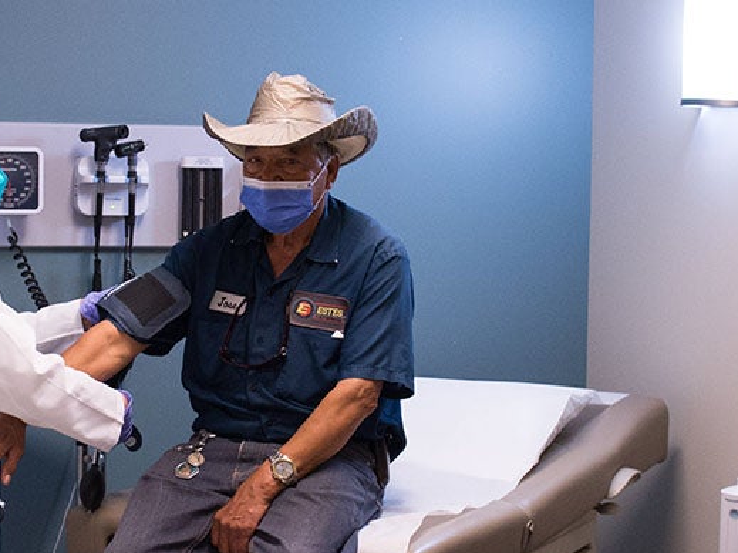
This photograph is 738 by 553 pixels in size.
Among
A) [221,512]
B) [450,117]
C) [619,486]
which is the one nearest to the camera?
[221,512]

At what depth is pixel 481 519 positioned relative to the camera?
2.79 meters

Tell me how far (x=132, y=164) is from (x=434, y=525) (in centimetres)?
131

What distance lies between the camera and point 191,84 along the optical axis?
3.73m

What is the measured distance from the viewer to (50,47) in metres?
3.63

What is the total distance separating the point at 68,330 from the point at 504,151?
1.43 meters

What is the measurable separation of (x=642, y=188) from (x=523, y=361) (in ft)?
1.97

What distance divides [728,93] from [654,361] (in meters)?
0.80

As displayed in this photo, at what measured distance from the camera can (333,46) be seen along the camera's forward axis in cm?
382

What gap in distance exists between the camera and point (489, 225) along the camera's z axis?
398 cm

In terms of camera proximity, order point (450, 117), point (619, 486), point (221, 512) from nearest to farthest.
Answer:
point (221, 512)
point (619, 486)
point (450, 117)

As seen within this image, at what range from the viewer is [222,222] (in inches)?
120

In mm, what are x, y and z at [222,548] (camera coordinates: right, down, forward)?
(-271, 502, 2672)

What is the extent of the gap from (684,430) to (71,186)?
162cm

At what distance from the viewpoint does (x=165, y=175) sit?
370cm

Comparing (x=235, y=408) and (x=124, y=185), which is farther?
(x=124, y=185)

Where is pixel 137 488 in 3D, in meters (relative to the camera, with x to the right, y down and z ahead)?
(-0.46, 0.42, 2.86)

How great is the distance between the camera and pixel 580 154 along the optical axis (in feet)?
13.2

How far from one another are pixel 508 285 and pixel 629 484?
88cm

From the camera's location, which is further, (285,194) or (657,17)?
(657,17)

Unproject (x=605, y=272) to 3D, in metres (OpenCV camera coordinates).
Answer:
(0.63, -0.01, 3.98)

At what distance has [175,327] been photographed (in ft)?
9.91

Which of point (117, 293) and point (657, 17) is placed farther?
point (657, 17)
